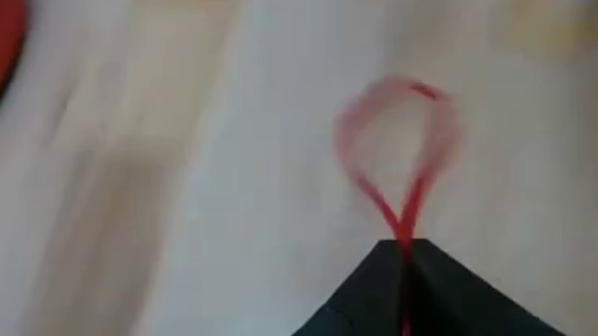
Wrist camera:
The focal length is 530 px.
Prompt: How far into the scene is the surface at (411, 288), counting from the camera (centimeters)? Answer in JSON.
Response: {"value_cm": 8.7}

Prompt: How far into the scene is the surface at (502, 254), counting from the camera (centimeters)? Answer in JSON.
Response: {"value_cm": 11.6}

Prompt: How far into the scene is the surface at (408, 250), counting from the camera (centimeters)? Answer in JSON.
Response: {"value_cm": 9.8}

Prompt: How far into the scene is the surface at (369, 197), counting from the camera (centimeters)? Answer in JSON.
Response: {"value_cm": 12.7}

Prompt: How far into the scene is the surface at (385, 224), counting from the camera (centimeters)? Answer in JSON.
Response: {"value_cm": 12.3}

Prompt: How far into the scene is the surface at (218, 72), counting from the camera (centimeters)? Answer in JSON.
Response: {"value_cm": 14.7}

